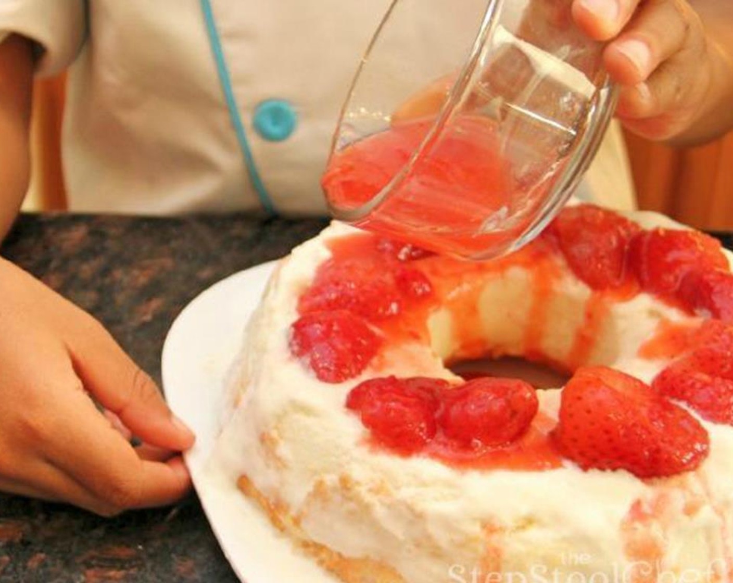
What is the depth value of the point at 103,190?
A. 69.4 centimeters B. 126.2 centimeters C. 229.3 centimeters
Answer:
A
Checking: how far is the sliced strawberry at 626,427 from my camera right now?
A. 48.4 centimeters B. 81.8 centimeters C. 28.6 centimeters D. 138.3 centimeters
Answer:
A
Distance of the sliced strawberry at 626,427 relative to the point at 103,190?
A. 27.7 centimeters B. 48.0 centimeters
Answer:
A
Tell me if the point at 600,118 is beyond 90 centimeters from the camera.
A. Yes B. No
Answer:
B
